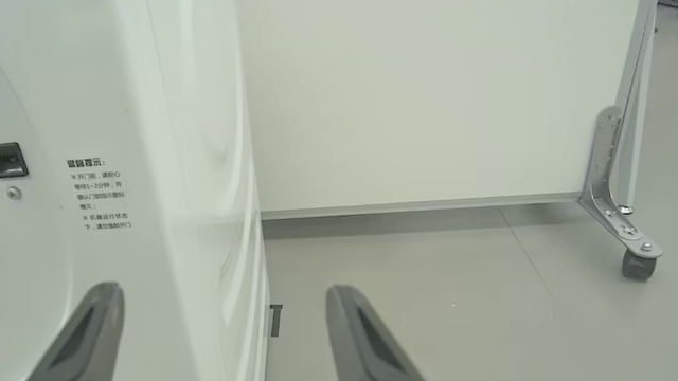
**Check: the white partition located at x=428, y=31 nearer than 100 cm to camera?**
yes

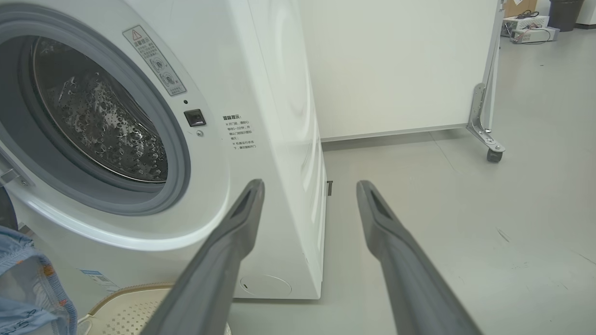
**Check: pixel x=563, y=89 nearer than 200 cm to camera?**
yes

